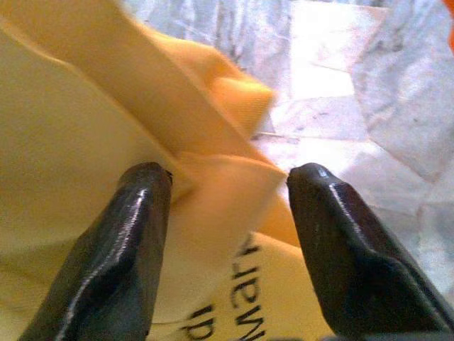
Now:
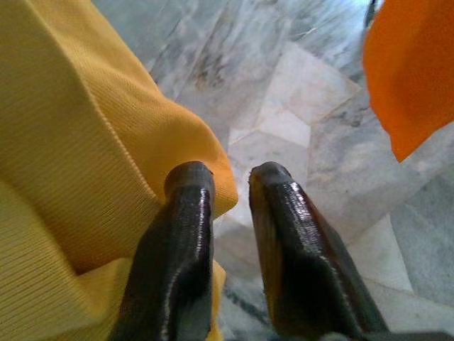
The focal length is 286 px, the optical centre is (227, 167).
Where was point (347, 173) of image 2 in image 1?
[409, 101]
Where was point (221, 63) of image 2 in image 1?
[237, 53]
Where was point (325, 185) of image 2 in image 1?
[388, 123]
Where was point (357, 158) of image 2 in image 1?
[413, 81]
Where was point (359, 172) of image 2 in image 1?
[421, 95]
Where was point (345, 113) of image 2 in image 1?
[381, 42]
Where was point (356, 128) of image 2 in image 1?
[400, 51]
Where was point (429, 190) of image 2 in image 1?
out of view
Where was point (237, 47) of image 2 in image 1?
[245, 32]
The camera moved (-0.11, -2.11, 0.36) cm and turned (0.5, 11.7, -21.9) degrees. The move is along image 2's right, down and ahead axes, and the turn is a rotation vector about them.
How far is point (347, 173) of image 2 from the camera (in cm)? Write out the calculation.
Same point in image 1: (409, 101)
Lens distortion: small
Without the rotation = (409, 101) rotated by (-0.5, -11.7, 21.9) degrees = (346, 165)
Disparity in y = 165 - 173 = -8 px, too small to triangulate
Estimated depth ≈ 75.2 cm
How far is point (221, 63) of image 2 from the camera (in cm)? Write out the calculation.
Same point in image 1: (237, 53)
Lens distortion: small
Without the rotation = (237, 53) rotated by (-0.5, -11.7, 21.9) degrees = (221, 57)
Disparity in y = 57 - 63 = -6 px, too small to triangulate
Estimated depth ≈ 101.1 cm
